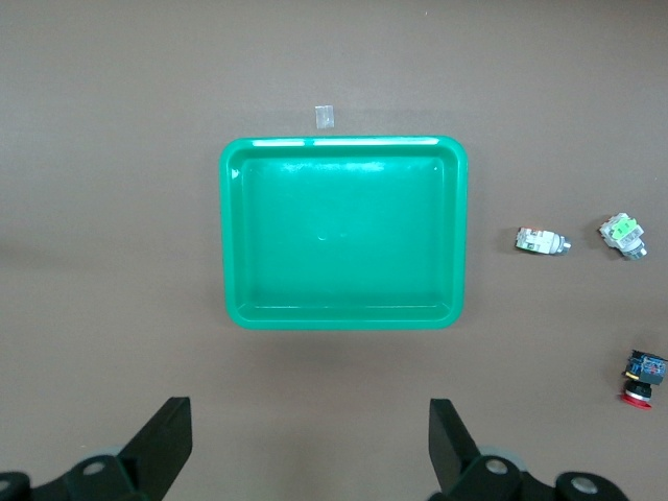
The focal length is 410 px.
Give me the range from the camera to the surface at column 344, row 133. Use centimeters. No need to be exact. Answer in JSON.
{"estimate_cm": 56}
Would you say the surface at column 459, row 425 or the surface at column 400, row 209 is farther from the camera? Answer in JSON.
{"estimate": "surface at column 400, row 209"}
Does the surface at column 471, row 81 lie beyond 100 centimetres of the camera? Answer in JSON.
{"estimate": false}
camera to the surface at column 304, row 291 distance pls
Use centimeters. No need to be exact. Answer in JSON.
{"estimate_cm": 60}
Could you estimate how far the surface at column 236, row 205 is from the camera in centimeters? No need to be exact. Answer in JSON.
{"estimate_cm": 56}
From where this photo was taken, how far away is the surface at column 396, row 104 in centimeters? No need to be exact. Answer in JSON.
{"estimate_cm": 55}
